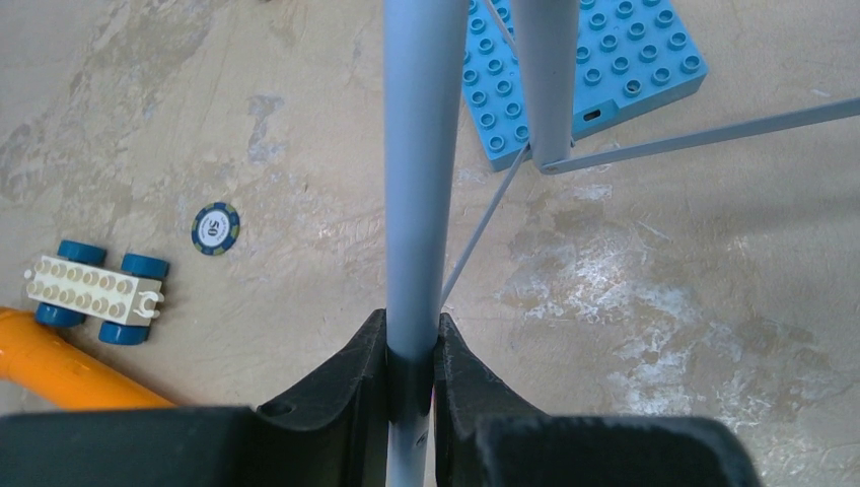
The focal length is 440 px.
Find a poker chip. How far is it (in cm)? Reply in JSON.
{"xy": [216, 220], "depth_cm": 31.5}
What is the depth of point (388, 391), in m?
0.11
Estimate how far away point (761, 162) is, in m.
0.23
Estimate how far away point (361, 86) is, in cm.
30.8
